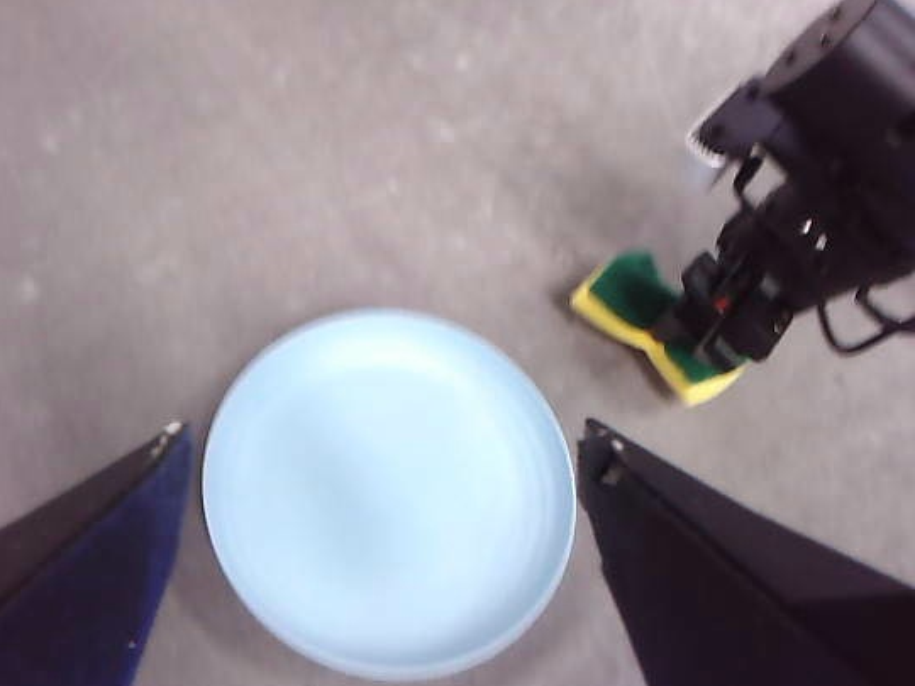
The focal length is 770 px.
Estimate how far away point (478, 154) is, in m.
0.607
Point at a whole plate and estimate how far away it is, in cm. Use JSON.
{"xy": [390, 492], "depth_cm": 43.4}
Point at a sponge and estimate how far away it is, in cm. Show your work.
Location: (641, 309)
Endpoints: (599, 268), (709, 397)
Apparent size = √((709 - 599)² + (397 - 268)²) = 170 px
Real size ≈ 10.5 cm
Distance from the camera = focal length · real size / apparent size = 770 · 10.5 / 170 = 47.6 cm
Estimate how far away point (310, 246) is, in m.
0.535
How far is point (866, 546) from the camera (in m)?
0.459
